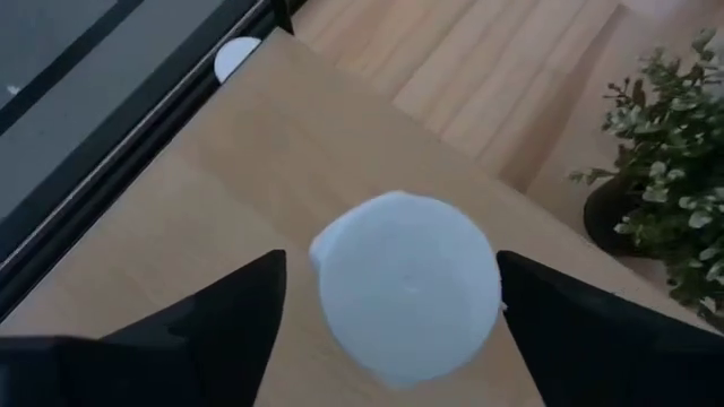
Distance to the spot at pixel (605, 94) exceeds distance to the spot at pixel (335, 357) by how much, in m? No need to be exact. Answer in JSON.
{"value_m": 0.19}

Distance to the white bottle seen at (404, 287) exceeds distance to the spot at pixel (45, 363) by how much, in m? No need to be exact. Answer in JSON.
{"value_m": 0.05}

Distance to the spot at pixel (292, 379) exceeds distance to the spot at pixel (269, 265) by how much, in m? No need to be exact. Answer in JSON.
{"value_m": 0.06}

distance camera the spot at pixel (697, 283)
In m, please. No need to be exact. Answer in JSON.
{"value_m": 0.17}

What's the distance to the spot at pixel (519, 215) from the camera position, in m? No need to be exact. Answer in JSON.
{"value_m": 0.17}

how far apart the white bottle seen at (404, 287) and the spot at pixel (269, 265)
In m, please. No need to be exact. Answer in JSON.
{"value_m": 0.03}

